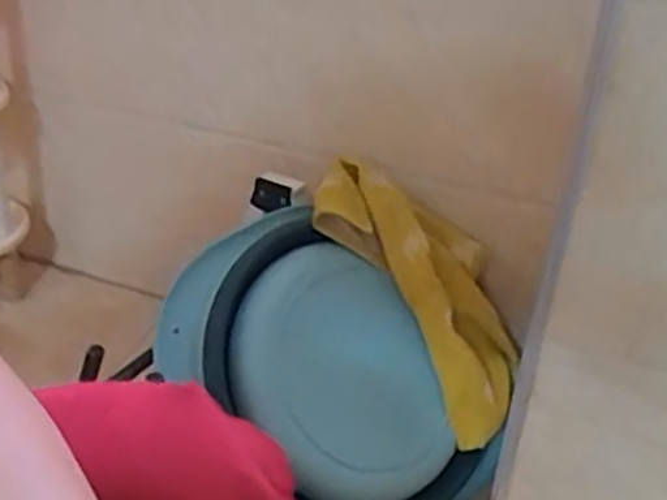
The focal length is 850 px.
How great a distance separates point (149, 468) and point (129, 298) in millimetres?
865

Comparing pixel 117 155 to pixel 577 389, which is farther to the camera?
pixel 117 155

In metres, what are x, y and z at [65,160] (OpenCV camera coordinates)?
(-0.373, -0.124, 1.177)

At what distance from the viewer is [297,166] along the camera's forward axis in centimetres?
104.7

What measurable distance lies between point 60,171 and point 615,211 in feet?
2.533

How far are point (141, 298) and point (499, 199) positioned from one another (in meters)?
0.550

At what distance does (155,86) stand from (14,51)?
20.6 centimetres

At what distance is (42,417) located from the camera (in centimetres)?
35.7

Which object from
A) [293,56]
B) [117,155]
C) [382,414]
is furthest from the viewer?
[117,155]

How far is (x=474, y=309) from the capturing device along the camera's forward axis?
38.43 inches

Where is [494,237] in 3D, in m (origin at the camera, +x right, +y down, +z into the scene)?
(0.188, -0.015, 1.009)

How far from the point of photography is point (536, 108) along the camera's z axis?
33.12 inches

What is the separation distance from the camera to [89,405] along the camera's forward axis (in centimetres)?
40.4

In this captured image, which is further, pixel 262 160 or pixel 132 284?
pixel 132 284

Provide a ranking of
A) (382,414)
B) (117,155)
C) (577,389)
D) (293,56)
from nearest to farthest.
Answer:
(577,389), (382,414), (293,56), (117,155)

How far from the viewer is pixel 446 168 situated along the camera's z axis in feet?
3.191

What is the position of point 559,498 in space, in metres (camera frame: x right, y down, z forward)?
(0.222, 0.244, 0.851)

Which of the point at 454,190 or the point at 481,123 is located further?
the point at 454,190

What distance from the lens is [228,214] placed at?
1.092 metres

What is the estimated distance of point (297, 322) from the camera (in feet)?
2.926

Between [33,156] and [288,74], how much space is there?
1.419ft

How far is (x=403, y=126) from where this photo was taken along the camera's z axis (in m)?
0.966

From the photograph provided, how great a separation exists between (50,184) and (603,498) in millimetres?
834
